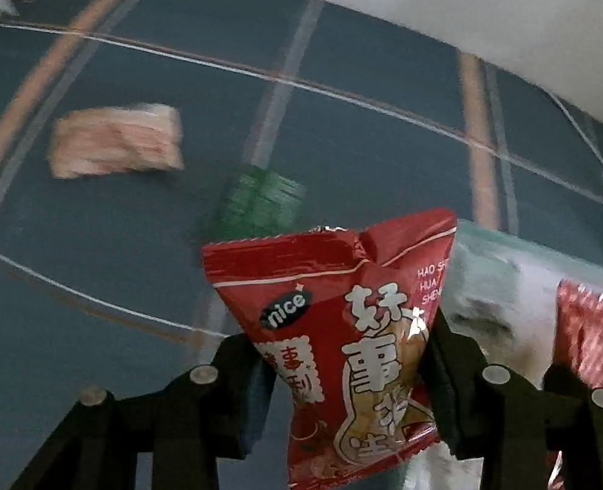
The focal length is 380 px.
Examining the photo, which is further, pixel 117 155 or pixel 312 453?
pixel 117 155

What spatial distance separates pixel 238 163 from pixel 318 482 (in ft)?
0.774

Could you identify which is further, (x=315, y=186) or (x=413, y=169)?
(x=413, y=169)

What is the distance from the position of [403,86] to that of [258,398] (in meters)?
0.362

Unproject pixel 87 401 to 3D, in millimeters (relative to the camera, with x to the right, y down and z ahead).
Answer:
(-51, 37, 72)

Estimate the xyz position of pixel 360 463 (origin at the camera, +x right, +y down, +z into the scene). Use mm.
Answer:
(16, 67, 100)

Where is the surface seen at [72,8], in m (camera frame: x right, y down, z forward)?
(-0.270, -0.253, 0.304)

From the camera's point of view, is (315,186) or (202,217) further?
(315,186)

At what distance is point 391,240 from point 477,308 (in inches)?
8.04

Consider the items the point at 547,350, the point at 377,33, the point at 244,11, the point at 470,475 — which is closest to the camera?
the point at 470,475

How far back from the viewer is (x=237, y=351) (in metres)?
0.095

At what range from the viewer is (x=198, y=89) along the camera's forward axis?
11.89 inches

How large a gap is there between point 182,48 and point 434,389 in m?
0.354

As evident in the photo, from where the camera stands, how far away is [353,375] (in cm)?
8.8

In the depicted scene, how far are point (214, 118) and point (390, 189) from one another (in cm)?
16.0

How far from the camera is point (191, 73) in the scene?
30.7 centimetres

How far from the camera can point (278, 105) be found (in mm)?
314

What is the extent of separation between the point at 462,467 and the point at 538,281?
0.631 feet

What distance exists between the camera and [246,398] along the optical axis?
8.1 cm

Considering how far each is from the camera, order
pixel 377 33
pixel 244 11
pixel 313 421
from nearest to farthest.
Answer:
pixel 313 421, pixel 244 11, pixel 377 33

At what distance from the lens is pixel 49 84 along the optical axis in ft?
0.883

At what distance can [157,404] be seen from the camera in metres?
0.074

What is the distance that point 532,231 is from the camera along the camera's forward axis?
335 mm
